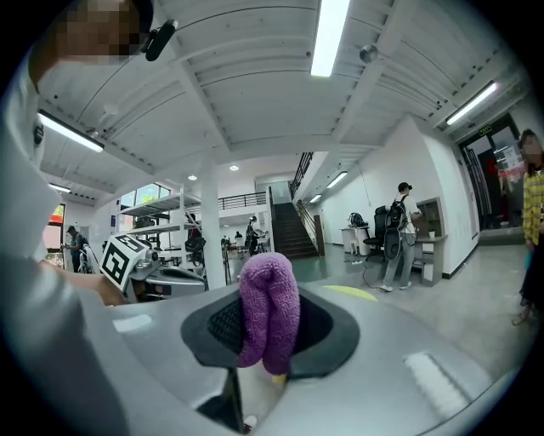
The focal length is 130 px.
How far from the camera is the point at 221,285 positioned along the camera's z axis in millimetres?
1945

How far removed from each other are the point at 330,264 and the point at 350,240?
1215 millimetres

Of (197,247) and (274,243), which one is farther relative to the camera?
(274,243)

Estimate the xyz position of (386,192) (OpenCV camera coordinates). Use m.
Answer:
(2.549, -0.569, 2.266)

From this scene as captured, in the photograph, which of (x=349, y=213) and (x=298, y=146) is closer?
(x=298, y=146)

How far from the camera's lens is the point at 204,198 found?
6.635ft

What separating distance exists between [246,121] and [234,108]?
0.954 ft

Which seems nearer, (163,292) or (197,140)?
(163,292)

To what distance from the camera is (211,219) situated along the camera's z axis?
200.3 cm

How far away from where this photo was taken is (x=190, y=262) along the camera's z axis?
164.1 cm

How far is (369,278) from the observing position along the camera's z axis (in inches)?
72.74

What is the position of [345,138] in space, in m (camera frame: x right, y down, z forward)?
(1.440, -1.562, 2.063)

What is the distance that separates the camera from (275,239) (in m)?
3.888

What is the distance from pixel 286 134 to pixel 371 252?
3.299m

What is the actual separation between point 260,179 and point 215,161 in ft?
17.066

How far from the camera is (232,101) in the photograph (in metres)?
1.282

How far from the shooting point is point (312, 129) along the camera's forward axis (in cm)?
196.5

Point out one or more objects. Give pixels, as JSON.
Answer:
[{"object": "cloth", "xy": [269, 309]}]
